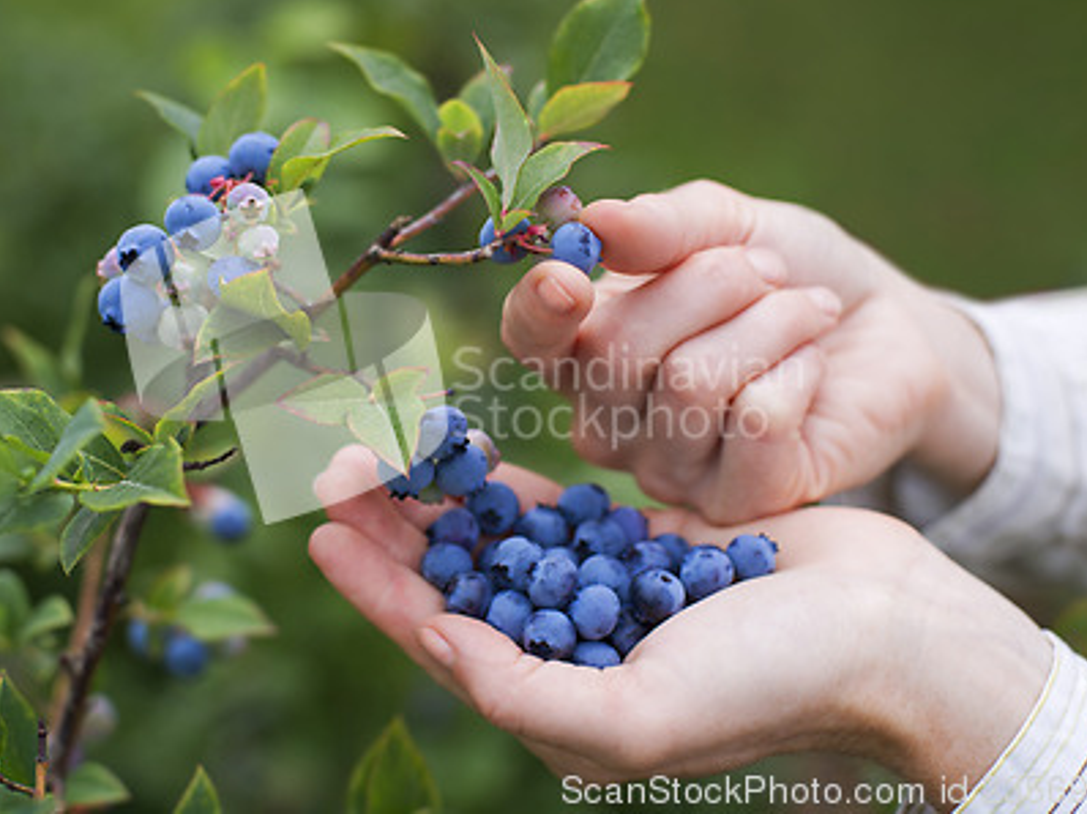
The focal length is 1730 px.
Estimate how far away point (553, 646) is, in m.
0.41
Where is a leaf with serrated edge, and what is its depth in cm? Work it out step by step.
Location: (394, 83)
Opposite edges: (331, 45), (438, 118)
Apparent size = √((438 − 331)² + (118 − 45)²) = 130 px
Actual size ≈ 3.3 cm
Depth = focal length × actual size ÷ apparent size = 1730 × 3.3 ÷ 130 = 43.9 cm
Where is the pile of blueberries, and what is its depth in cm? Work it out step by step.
Location: (555, 555)
Opposite edges: (380, 476), (771, 572)
Apparent size = √((771 − 380)² + (572 − 476)²) = 403 px
Actual size ≈ 10.1 cm
Depth = focal length × actual size ÷ apparent size = 1730 × 10.1 ÷ 403 = 43.4 cm
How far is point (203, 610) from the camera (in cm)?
49.4
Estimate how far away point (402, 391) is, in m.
0.37
